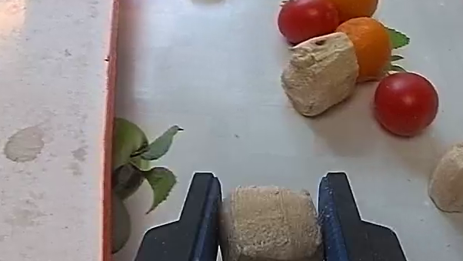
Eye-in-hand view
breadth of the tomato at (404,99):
3.2 centimetres.
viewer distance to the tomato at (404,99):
22.1 centimetres.
